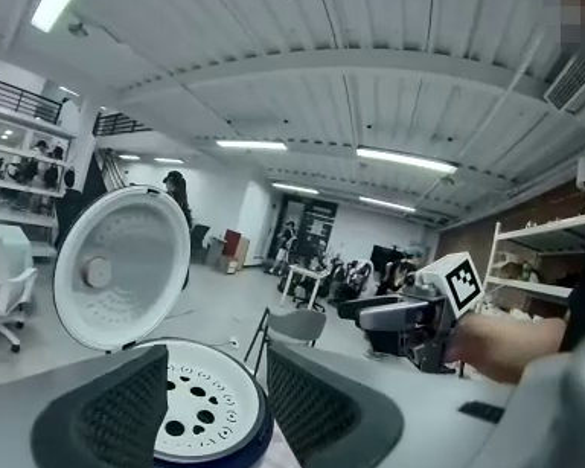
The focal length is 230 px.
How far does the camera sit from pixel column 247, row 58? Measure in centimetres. 201.1
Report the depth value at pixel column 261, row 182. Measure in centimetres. 509.5
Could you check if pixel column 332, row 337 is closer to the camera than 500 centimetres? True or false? True.
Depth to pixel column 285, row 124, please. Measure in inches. 135.0
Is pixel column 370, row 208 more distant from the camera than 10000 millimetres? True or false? False.
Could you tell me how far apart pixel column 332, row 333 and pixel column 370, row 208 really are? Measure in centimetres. 288.7
